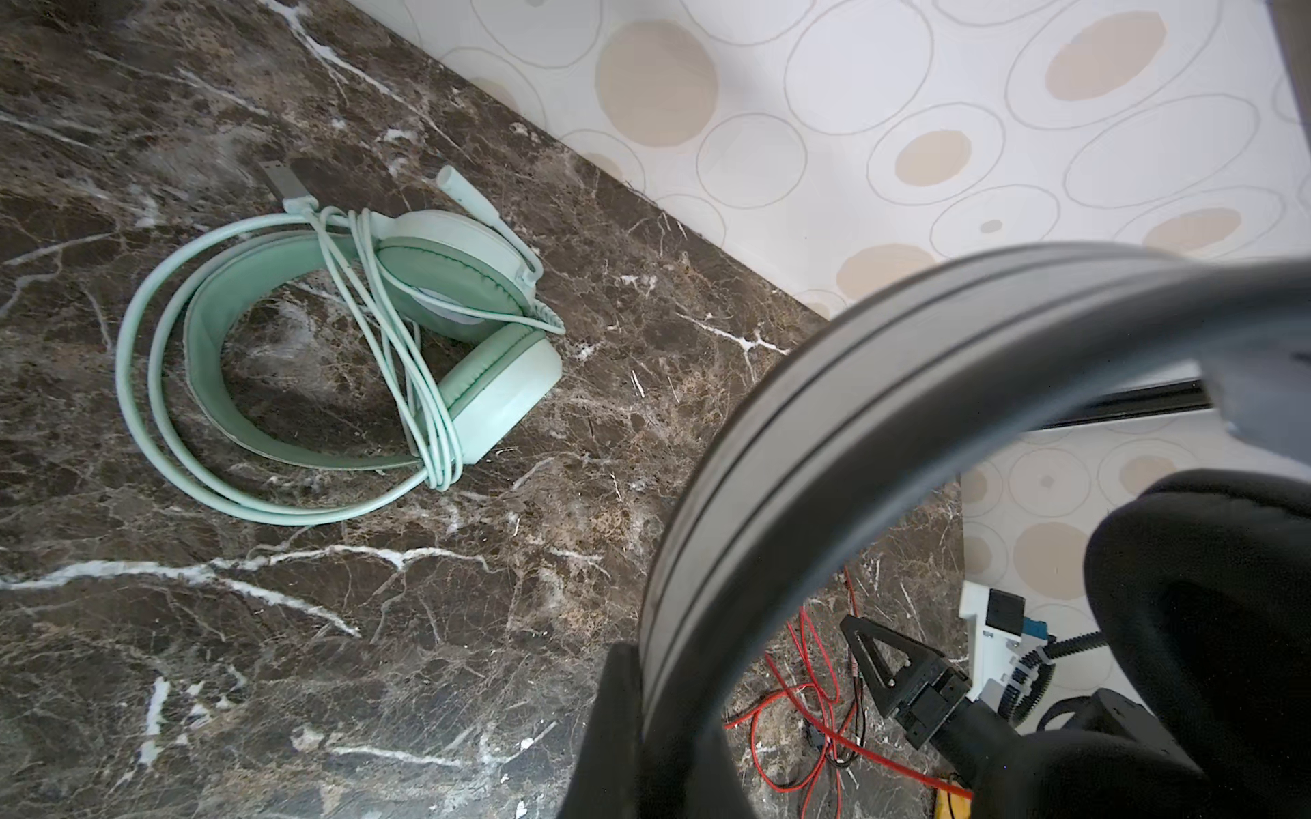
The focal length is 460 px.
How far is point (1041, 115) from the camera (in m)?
0.35
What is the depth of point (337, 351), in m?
0.31
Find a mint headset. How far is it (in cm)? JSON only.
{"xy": [453, 274], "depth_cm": 27.3}
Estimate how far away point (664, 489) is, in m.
0.44
